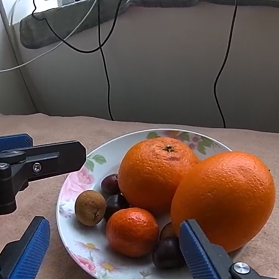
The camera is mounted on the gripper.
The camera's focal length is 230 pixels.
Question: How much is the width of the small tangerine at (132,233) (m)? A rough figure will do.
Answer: 0.04 m

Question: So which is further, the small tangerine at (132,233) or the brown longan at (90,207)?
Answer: The brown longan

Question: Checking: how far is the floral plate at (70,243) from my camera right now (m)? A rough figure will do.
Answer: 0.17 m

